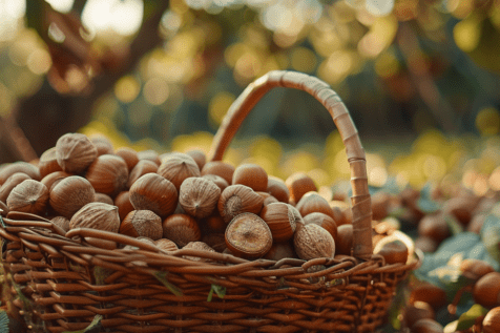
- measured depth of the basket handle near 341,127: 296 millimeters
- farther target (pixel 286,249, the wicker basket near 187,279): pixel 286,249
- the wicker basket near 187,279 → pixel 286,249 length: 63 millimeters
- depth to pixel 344,271: 267 millimeters
- 3D dist pixel 173,316 to the basket handle near 341,127: 128 millimeters
